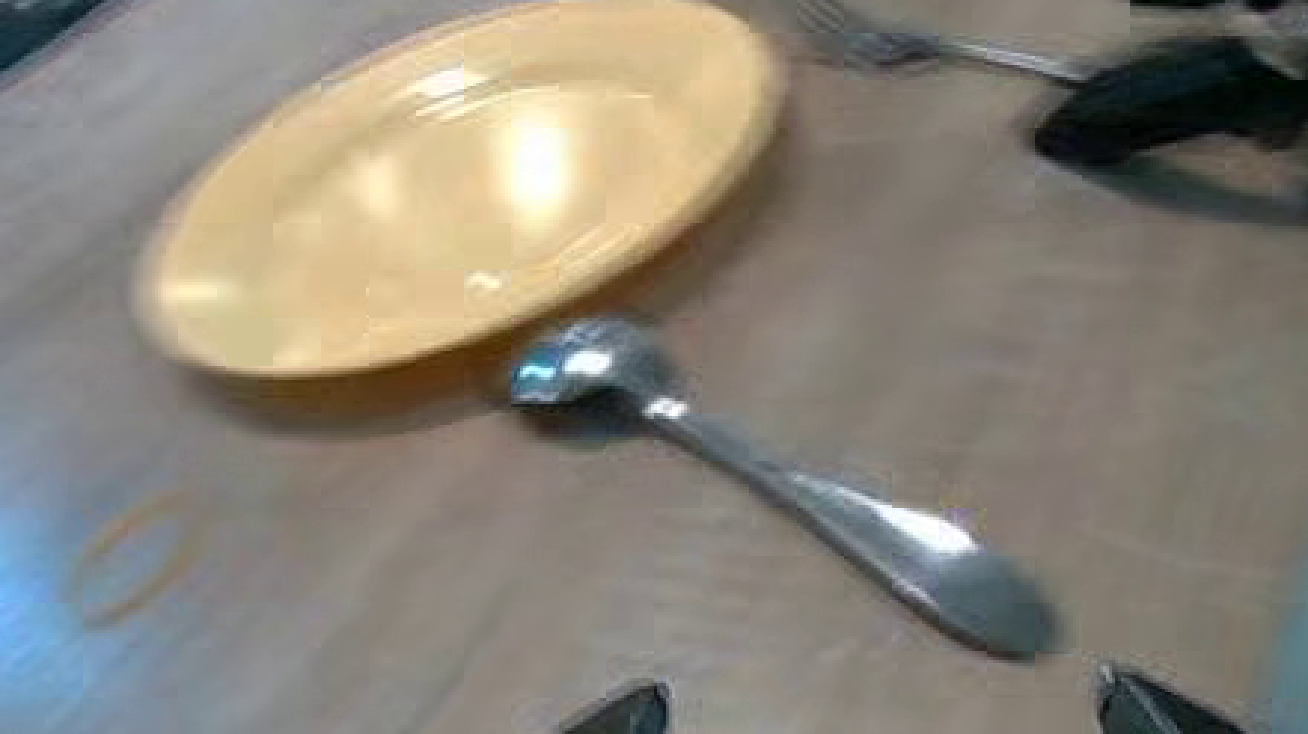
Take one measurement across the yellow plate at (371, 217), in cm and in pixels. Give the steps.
Real size: about 21.6 cm
Edge pixels: (139, 311), (774, 57)
Apparent size = sqrt((774 - 139)^2 + (311 - 57)^2) = 684 px
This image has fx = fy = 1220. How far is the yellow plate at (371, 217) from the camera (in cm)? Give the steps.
Distance = focal length * real size / apparent size = 1220 * 21.6 / 684 = 38.5 cm
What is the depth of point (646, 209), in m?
0.352
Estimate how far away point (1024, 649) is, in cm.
22.9
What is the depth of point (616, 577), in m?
0.270
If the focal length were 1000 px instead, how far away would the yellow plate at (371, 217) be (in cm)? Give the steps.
Distance = focal length * real size / apparent size = 1000 * 21.6 / 684 = 31.6 cm
